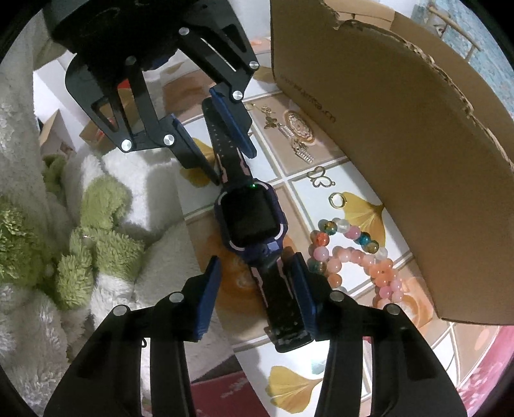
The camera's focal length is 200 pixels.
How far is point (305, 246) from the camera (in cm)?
12.8
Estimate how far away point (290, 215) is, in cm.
13.5
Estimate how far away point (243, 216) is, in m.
0.122
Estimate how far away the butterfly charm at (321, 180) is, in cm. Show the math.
Actual size ≈ 1.8 cm
Endpoints: (313, 168), (326, 188)
Apparent size = √((326 − 313)² + (188 − 168)²) = 24 px
Distance from the camera = focal length × actual size ÷ apparent size = 200 × 1.8 ÷ 24 = 15.0 cm
